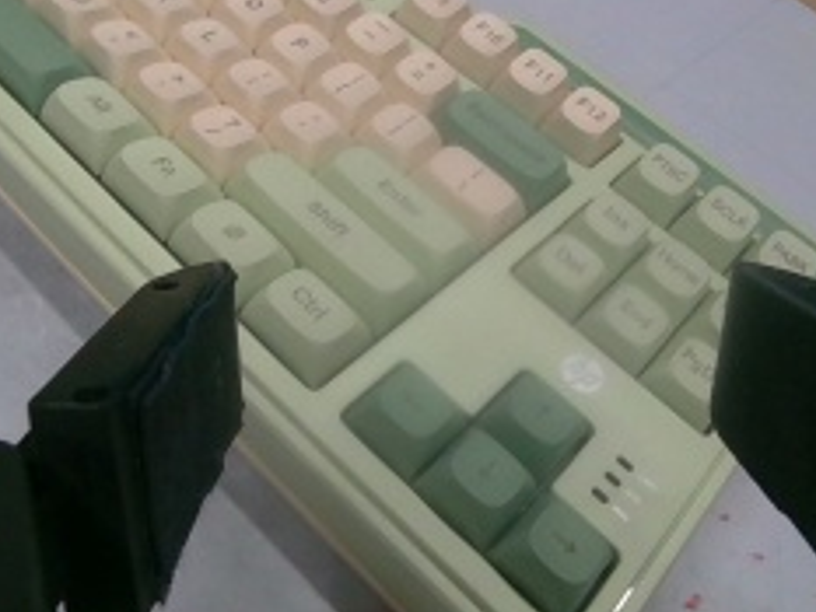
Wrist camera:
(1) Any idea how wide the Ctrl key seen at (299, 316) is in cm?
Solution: About 2.2 cm
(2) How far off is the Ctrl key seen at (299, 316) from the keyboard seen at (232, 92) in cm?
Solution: About 6.9 cm
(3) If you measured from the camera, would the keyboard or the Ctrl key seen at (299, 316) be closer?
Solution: The Ctrl key
